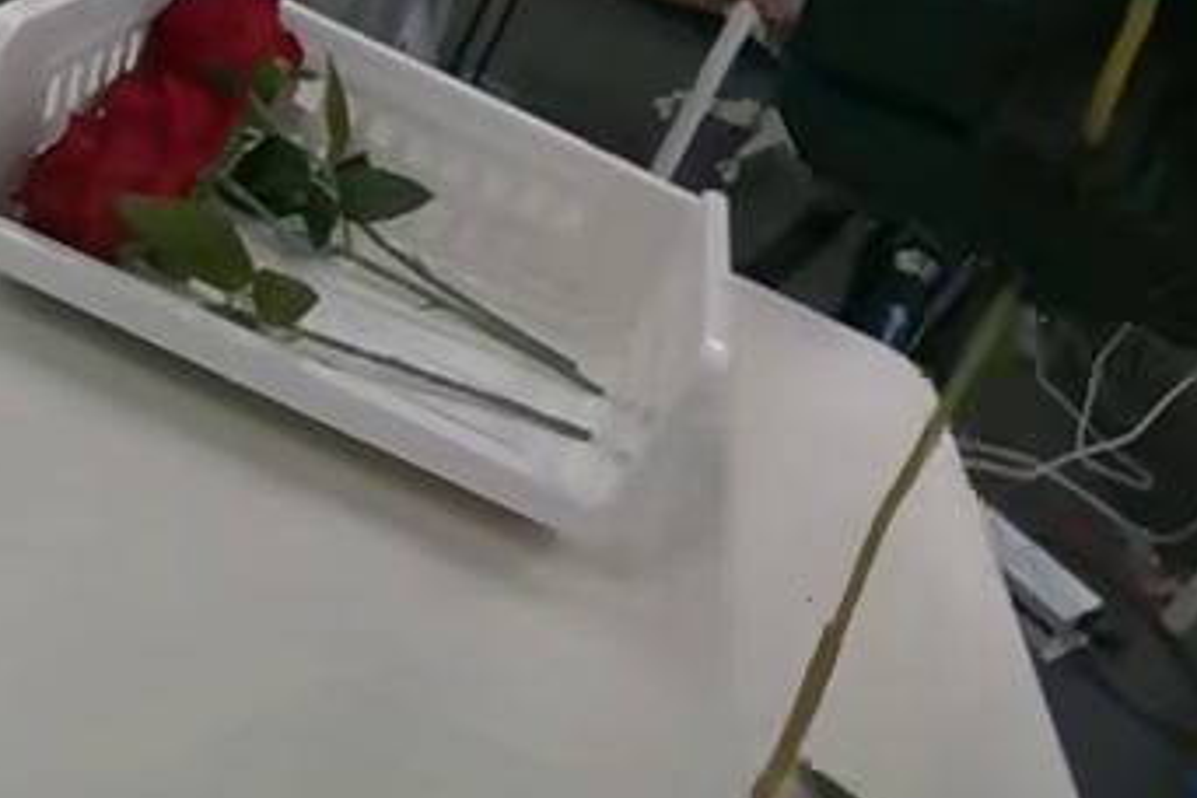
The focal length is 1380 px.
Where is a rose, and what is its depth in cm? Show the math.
Pixel: (138, 134)
Edge pixels: (86, 113), (165, 197)
Size in pixels = sqrt((165 - 86)^2 + (197 - 113)^2) = 115 px
Real size: about 5.3 cm
Depth = focal length * real size / size in pixels = 1380 * 5.3 / 115 = 63.6 cm
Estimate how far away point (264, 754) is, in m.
0.476
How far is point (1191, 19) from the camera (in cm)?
21.9
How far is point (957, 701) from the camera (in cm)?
70.1
